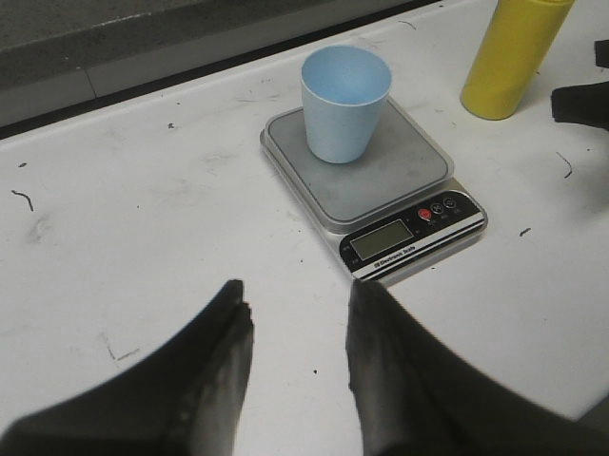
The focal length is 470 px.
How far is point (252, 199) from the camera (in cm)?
45.4
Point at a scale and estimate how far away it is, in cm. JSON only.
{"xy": [392, 213], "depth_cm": 42.2}
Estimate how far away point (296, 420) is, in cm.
33.7
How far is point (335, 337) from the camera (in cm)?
37.4
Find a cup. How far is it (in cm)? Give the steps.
Location: (345, 80)
Opposite edges: (345, 46), (345, 162)
Apparent size = 162 − 46 = 116 px
True size ≈ 10.1 cm
Distance from the camera = focal length × true size / apparent size = 470 × 10.1 / 116 = 40.9 cm
